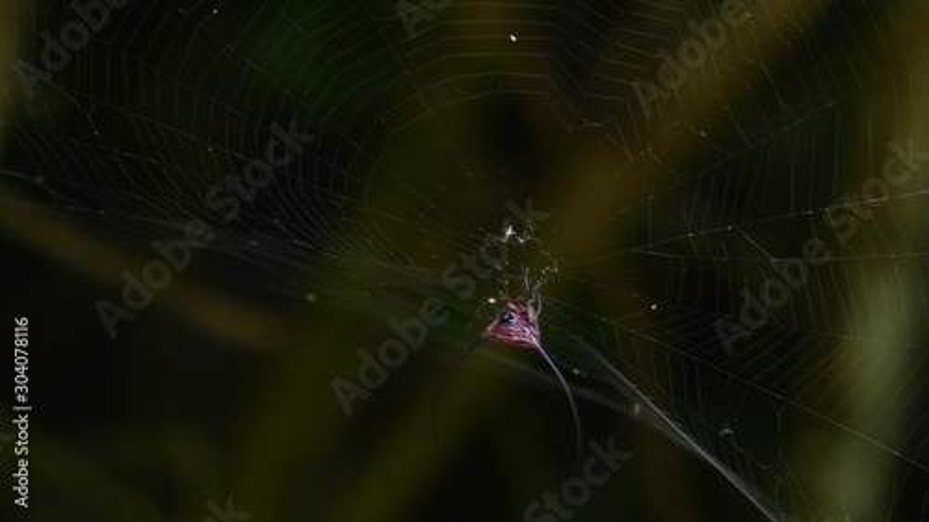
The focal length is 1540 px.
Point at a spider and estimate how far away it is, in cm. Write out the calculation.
Position in the image: (521, 337)
Edge pixels: (504, 298), (578, 454)
Size in pixels = sqrt((578 - 504)^2 + (454 - 298)^2) = 173 px
Physical size ≈ 2.8 cm
Depth = focal length * physical size / size in pixels = 1540 * 2.8 / 173 = 24.9 cm
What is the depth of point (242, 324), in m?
0.29
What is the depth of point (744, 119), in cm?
27.7
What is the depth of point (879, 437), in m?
0.29
